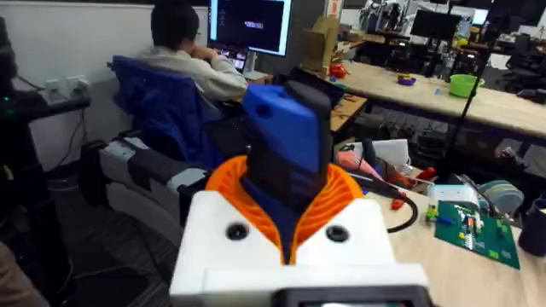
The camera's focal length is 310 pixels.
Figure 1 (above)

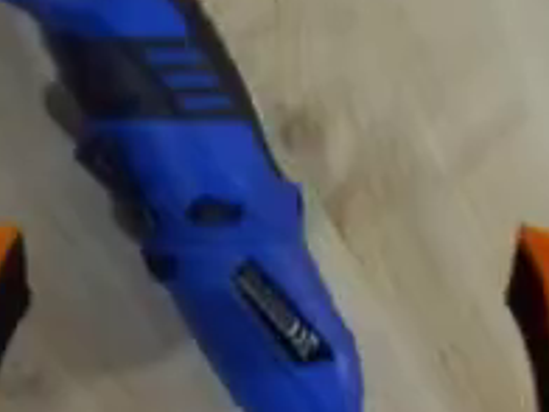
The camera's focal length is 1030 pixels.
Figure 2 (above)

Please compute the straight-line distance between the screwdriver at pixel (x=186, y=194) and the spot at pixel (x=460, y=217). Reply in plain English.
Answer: Close to 0.18 meters.
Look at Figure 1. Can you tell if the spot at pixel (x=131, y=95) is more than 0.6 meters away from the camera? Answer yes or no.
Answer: yes
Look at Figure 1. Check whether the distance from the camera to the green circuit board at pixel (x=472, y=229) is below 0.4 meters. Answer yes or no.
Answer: no
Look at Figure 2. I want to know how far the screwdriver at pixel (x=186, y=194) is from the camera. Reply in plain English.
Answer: I'd estimate 0.26 meters.
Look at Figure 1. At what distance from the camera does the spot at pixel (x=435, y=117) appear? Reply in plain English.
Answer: I'd say 1.97 meters.
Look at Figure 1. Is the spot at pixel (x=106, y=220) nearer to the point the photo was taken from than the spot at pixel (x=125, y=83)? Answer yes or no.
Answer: no
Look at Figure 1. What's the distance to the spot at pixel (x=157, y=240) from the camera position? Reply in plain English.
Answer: Somewhere near 1.69 meters.
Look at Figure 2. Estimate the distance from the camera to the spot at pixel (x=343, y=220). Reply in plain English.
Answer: 0.38 meters, roughly.
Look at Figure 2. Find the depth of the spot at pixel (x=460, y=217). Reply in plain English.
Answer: 0.41 meters.
